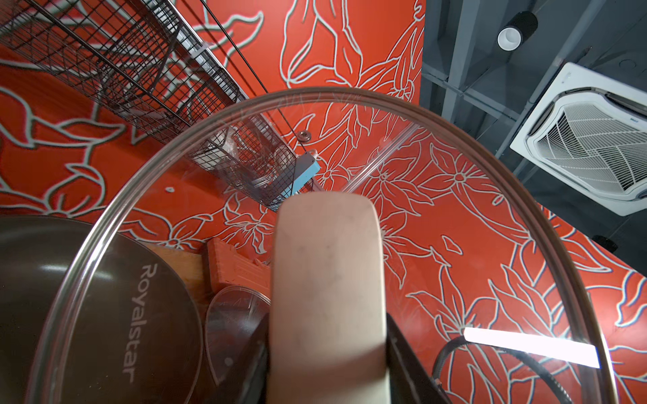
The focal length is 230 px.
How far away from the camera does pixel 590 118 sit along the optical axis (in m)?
1.43

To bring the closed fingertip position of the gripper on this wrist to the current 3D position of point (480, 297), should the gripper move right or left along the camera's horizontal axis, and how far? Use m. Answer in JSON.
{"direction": "right", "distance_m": 0.380}

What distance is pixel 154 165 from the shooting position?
5.64 inches

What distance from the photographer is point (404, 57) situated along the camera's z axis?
2.314 ft

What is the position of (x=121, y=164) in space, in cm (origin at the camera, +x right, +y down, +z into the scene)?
(-39.2, -5.5, 42.9)

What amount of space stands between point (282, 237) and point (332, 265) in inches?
0.77

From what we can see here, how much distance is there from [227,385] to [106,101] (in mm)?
462

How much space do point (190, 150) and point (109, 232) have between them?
0.07 m

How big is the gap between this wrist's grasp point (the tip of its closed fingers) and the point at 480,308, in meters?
0.63

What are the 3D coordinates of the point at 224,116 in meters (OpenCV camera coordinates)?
(-0.071, -0.051, 0.155)

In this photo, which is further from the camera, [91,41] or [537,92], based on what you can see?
[537,92]

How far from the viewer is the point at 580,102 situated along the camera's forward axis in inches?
56.34

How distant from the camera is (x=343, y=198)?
0.281 ft

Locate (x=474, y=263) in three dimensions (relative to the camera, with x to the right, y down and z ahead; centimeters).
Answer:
(36.8, 16.0, 56.4)

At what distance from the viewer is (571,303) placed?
107mm

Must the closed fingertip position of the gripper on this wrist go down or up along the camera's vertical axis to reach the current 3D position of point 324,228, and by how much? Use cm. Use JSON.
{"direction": "up", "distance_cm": 3.9}

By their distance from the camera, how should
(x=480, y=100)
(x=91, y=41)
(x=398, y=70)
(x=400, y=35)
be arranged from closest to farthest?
(x=91, y=41)
(x=400, y=35)
(x=398, y=70)
(x=480, y=100)

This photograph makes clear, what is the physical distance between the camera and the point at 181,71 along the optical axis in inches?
15.05

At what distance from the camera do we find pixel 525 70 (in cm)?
224.5

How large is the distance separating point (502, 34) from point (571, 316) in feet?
6.59

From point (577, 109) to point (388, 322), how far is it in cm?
219.3

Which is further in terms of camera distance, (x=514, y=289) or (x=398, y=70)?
(x=398, y=70)

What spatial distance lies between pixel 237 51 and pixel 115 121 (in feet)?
0.78

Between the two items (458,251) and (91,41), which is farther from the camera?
(458,251)

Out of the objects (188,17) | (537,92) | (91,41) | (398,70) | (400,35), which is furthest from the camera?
(537,92)

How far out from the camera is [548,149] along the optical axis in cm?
180.2

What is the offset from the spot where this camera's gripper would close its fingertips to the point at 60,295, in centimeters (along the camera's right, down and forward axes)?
(-14.3, 0.0, 2.5)
